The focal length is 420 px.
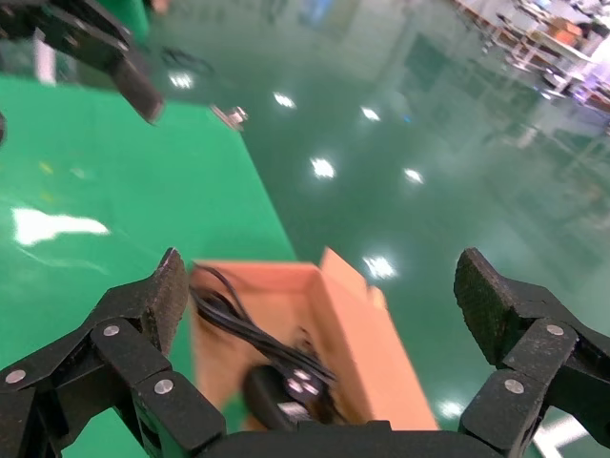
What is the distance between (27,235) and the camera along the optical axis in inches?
19.82

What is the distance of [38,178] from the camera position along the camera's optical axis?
57.1 centimetres

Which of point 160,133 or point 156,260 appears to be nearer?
point 156,260

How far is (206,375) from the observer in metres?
0.470

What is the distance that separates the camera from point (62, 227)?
532 millimetres

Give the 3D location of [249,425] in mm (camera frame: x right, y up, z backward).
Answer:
(-61, -213, -446)

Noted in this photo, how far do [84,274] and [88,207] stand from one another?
0.380ft

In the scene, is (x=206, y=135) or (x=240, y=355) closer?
(x=240, y=355)

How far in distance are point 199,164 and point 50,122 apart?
0.245 metres

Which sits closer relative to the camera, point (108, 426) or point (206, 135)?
point (108, 426)

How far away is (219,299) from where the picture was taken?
0.534m

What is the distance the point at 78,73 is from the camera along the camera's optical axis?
212.9 centimetres

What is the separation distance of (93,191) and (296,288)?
0.329 m

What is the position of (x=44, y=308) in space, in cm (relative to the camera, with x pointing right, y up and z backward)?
(-29.1, -8.9, -45.1)

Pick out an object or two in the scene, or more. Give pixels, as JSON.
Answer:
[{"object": "cord", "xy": [236, 320]}]

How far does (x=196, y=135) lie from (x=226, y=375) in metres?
0.493

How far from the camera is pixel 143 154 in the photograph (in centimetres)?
69.8

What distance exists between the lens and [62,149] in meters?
0.628
